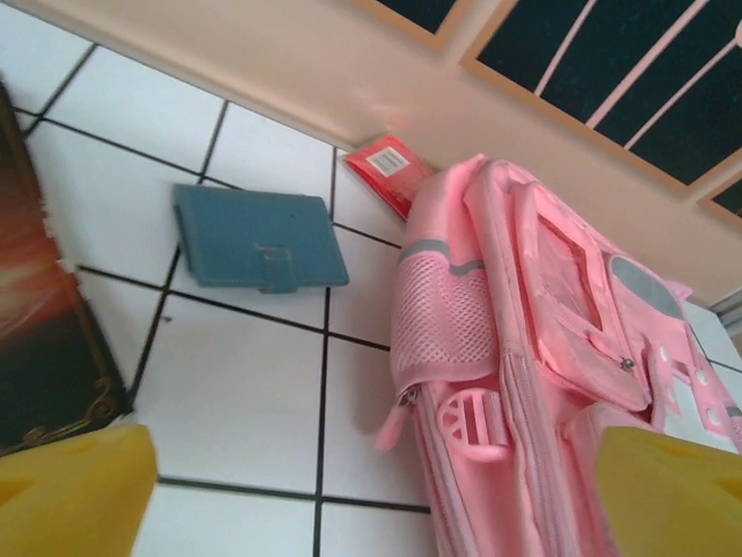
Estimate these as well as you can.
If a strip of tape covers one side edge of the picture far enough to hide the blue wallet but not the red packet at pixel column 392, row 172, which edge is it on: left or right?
left

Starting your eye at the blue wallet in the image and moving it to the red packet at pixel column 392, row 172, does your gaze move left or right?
right

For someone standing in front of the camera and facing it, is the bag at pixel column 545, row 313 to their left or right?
left

